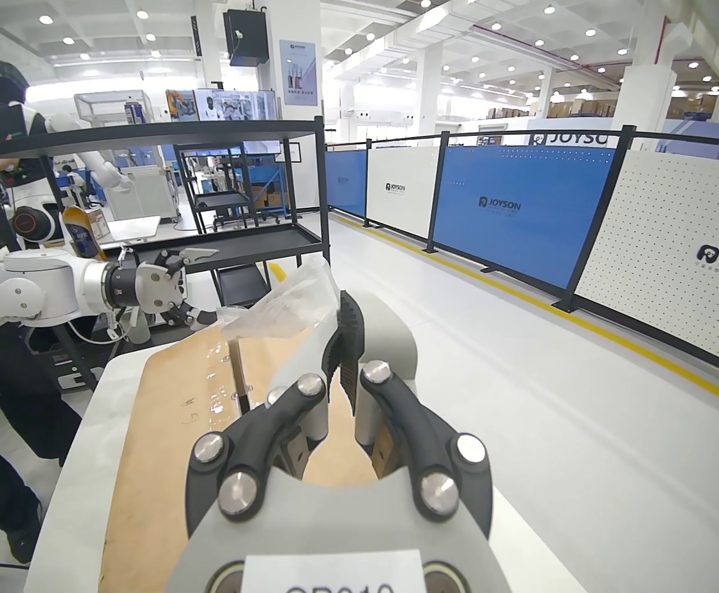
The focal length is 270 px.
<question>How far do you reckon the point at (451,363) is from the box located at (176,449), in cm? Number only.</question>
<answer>140</answer>
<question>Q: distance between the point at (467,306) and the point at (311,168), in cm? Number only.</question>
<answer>314</answer>
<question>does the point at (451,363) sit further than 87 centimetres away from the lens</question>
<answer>Yes</answer>
